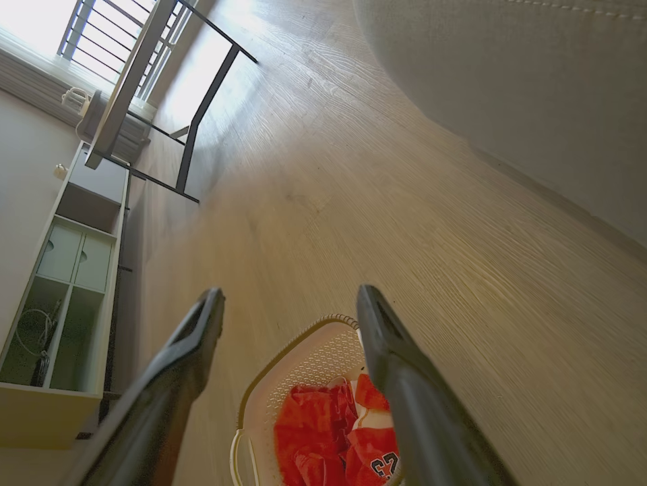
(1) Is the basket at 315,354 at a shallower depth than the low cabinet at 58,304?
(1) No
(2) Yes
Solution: (2)
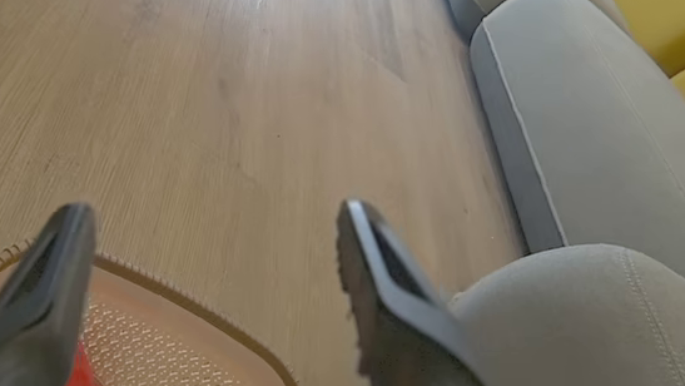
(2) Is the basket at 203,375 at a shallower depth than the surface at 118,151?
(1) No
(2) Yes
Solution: (2)
